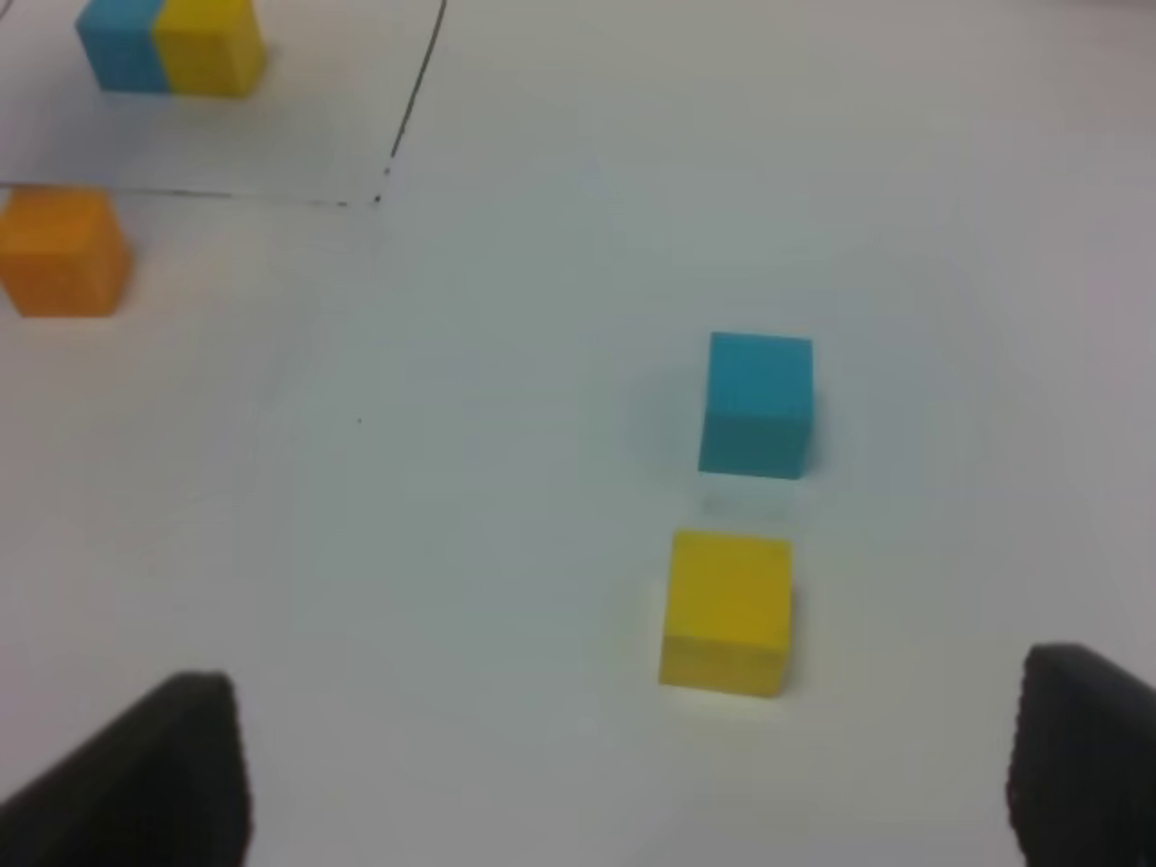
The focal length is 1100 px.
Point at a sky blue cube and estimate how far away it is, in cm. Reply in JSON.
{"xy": [114, 27], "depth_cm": 55.7}
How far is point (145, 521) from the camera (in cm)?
41.6
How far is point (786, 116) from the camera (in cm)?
57.3
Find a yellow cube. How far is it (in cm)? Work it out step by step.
Pixel: (728, 596)
Endpoints: (720, 690), (737, 537)
Size in the image = sqrt((737 - 720)^2 + (690 - 537)^2) = 154 px
Actual size: about 5.1 cm
Depth = focal length * actual size / size in the image = 1100 * 5.1 / 154 = 36.4 cm
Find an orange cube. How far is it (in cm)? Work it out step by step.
Pixel: (65, 261)
Endpoints: (65, 188), (65, 315)
Size in the image = 315 - 188 = 127 px
Actual size: about 5.4 cm
Depth = focal length * actual size / size in the image = 1100 * 5.4 / 127 = 46.8 cm
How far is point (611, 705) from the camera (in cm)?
36.8
